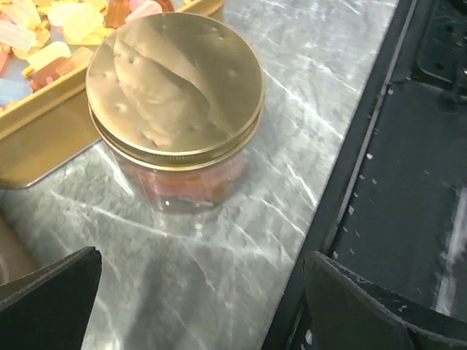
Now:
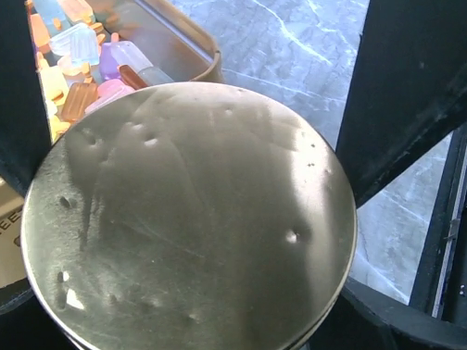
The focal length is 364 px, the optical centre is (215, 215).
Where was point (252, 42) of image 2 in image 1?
out of view
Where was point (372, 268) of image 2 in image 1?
[322, 120]
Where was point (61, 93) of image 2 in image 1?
[104, 6]
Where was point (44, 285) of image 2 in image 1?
moved
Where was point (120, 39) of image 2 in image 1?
out of view
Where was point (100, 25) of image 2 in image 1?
out of view
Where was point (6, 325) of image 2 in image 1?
on the gripper
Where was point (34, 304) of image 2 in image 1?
on the gripper
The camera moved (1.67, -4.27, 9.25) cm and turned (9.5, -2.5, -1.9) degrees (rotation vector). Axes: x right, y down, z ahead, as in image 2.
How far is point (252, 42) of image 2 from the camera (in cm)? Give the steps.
Same point in image 1: out of view, so can't triangulate
Estimated depth ≈ 23.4 cm
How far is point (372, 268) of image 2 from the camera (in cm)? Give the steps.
Same point in image 1: (322, 120)
Lens distortion: small
Corrected for the turn = (322, 120) rotated by (-9.5, 2.5, 1.9) degrees = (338, 185)
Shift in y = 185 - 268 = -83 px
Pixels from centre = 185 - 215 = -30 px
Depth = (focal length × move down - pixels from centre × move ahead) / shift = (364 × (-4.27) - (-30) × 9.25) / (-83) = (-1554.28 - (-277.5)) / (-83) = -1276.78 / (-83) = 15.4 cm
